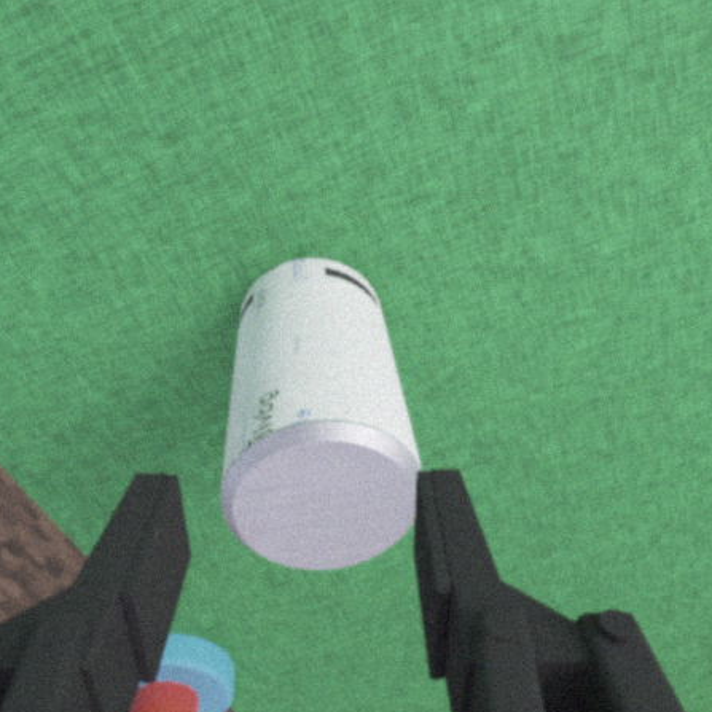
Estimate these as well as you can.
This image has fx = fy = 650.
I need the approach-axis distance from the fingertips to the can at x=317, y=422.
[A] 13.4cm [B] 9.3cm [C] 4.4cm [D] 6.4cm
[D]
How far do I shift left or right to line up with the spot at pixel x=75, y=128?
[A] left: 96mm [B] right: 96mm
[A]
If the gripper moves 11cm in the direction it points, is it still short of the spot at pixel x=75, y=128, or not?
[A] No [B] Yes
[B]
